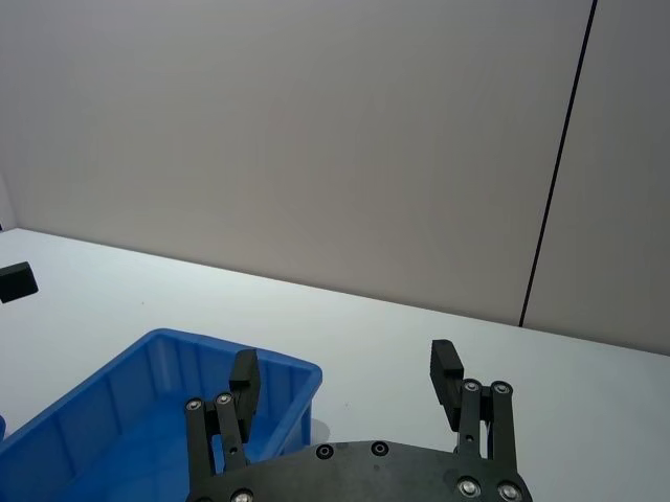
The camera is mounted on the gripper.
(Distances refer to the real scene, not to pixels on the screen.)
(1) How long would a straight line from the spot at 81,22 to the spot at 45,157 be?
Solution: approximately 27.1 cm
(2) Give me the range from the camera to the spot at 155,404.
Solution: approximately 39.9 cm
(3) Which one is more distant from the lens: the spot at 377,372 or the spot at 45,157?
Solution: the spot at 45,157
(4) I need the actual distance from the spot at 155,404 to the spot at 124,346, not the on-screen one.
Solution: approximately 12.7 cm
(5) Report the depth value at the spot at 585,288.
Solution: approximately 51.2 cm
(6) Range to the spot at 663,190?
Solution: approximately 44.6 cm
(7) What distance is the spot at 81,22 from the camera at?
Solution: approximately 62.1 cm
